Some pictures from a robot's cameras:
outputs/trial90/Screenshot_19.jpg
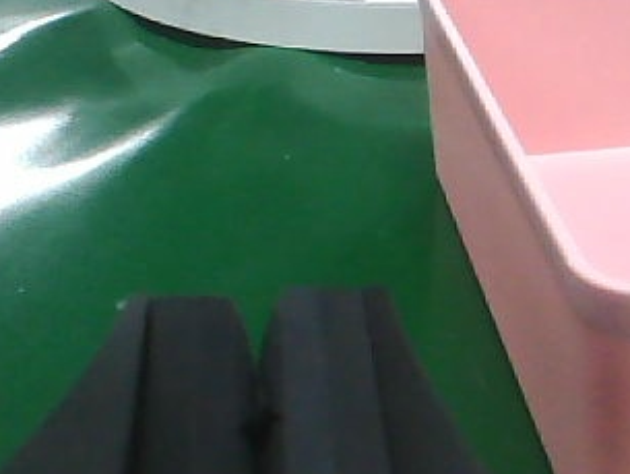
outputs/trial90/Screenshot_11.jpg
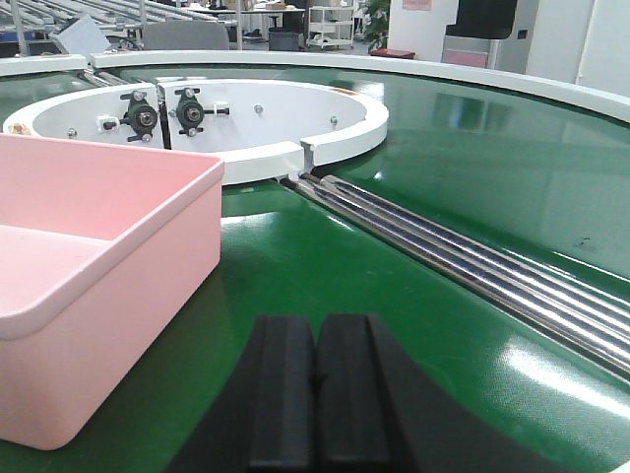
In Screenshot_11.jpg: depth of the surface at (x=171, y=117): 1.052 metres
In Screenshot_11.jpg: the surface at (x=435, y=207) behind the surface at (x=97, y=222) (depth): 0.118 metres
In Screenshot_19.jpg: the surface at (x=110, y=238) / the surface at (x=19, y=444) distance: 0.118 metres
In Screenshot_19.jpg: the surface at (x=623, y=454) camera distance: 0.257 metres
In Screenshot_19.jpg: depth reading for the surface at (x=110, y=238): 0.436 metres
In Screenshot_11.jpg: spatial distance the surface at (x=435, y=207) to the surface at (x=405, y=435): 0.532 metres
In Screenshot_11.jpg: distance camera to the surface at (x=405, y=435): 0.072 metres
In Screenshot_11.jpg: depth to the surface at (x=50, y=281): 0.412 metres
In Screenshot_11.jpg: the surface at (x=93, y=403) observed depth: 0.284 metres
